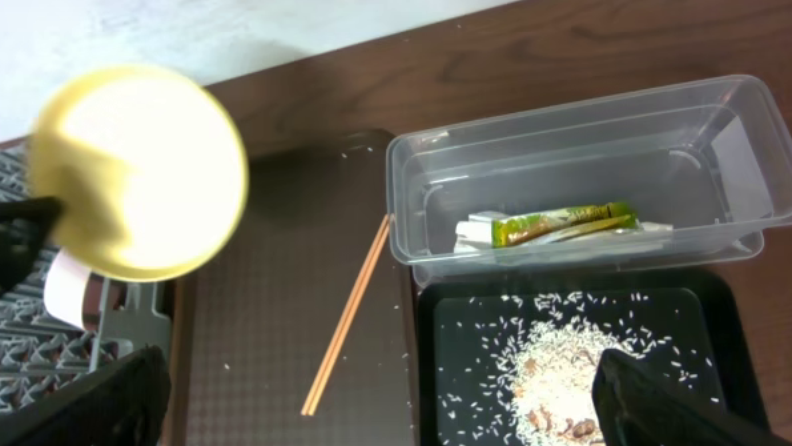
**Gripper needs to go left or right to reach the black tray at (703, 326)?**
right

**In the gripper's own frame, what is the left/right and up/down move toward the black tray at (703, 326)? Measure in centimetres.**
right by 29.1 / down by 16.8

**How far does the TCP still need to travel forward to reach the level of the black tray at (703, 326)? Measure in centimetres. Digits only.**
24.1

